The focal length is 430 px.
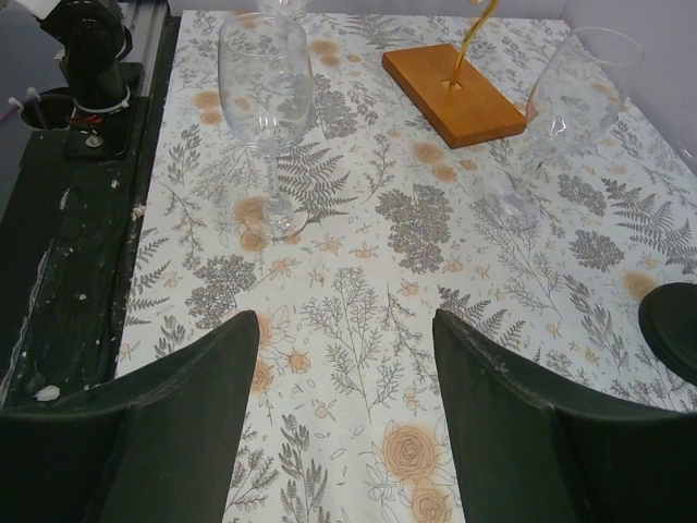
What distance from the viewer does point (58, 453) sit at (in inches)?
1.93

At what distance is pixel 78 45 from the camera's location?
457 millimetres

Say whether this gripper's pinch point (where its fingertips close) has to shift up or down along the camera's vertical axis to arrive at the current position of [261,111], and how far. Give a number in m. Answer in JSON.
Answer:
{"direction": "up", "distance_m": 0.142}

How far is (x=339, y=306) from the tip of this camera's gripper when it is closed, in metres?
0.262

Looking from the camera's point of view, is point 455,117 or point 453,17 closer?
point 455,117

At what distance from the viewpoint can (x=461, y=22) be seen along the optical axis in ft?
2.547

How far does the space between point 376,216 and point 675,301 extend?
1.046 feet

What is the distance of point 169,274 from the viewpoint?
1.359 feet

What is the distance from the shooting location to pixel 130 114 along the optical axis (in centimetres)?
54.0

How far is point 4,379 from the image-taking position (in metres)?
0.343

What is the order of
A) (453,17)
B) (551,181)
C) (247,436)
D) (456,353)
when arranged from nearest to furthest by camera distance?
(456,353) → (247,436) → (551,181) → (453,17)

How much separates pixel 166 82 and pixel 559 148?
0.519 metres

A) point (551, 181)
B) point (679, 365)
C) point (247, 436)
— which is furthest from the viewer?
point (551, 181)

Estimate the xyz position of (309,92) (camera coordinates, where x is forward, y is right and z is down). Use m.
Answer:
(0.349, -0.032, -0.142)

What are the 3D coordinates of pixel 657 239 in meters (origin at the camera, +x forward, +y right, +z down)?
(0.499, 0.363, -0.032)

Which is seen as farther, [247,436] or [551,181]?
[551,181]

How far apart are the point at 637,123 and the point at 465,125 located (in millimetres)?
292

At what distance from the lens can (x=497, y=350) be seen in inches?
4.13

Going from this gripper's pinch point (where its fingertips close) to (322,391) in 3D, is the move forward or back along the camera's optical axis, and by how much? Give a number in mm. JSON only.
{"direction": "forward", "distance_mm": 212}

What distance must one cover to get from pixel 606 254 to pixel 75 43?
626 millimetres

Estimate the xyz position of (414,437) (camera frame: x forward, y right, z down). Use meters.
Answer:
(0.345, 0.053, 0.139)

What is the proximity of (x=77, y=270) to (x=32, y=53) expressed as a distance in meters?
0.416

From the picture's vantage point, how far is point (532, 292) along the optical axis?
17.28 inches

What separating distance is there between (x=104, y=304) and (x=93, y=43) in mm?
290

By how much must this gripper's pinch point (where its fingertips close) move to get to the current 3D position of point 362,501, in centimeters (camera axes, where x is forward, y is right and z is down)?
(16.6, 1.1, 15.6)

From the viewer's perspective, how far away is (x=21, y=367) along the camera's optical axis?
0.351m

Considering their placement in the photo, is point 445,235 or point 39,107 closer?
point 445,235
